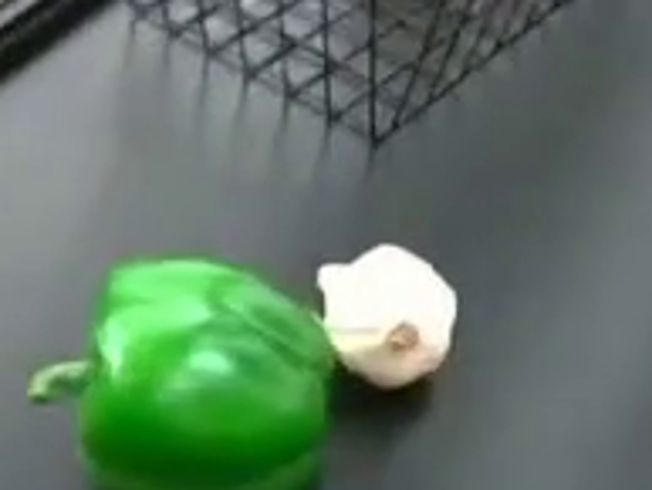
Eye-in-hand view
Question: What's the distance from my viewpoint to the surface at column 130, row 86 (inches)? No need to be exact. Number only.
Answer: 20

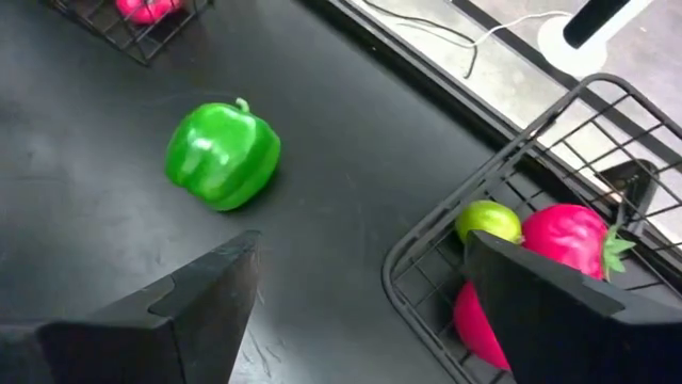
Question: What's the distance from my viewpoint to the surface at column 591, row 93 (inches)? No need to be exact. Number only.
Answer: 56

